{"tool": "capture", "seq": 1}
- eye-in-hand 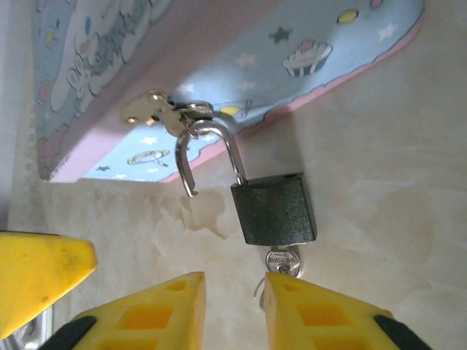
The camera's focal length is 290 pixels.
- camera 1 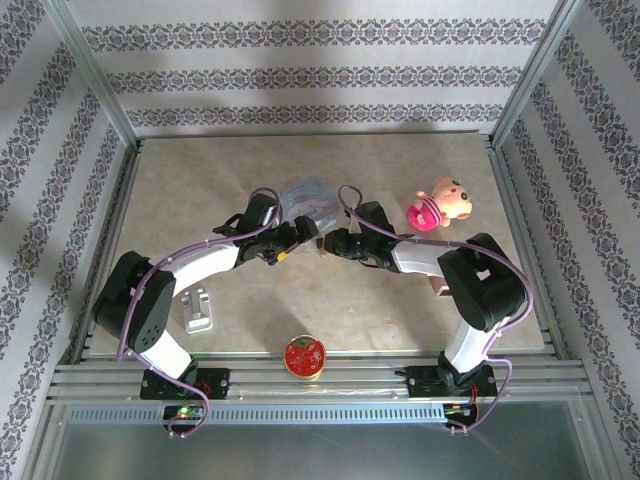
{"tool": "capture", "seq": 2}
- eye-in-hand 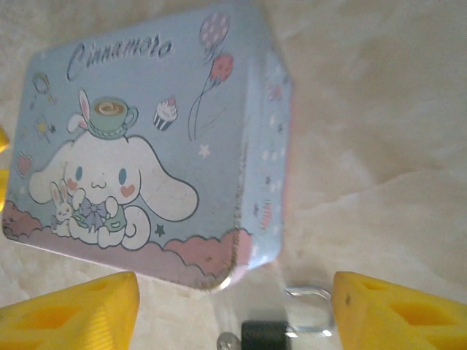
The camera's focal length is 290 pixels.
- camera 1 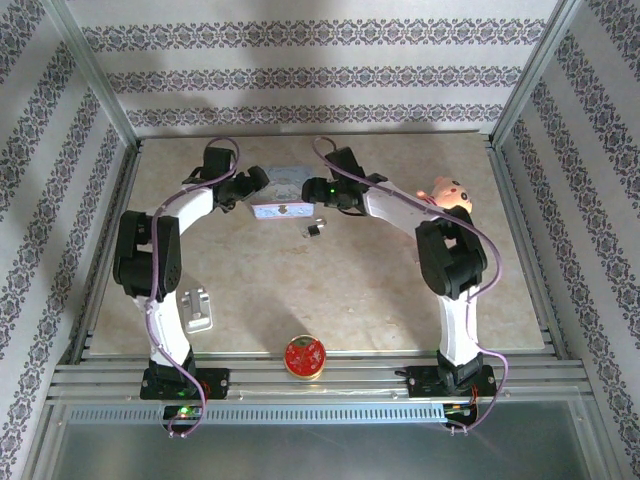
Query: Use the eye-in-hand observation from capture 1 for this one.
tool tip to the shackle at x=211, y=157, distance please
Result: About 91 mm.
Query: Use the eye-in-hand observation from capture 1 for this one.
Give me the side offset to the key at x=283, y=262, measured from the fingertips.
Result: Right by 23 mm.
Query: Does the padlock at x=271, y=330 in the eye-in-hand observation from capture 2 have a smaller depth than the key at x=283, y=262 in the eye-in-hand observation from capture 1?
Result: No.
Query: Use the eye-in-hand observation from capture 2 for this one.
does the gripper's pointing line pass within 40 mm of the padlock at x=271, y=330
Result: No.
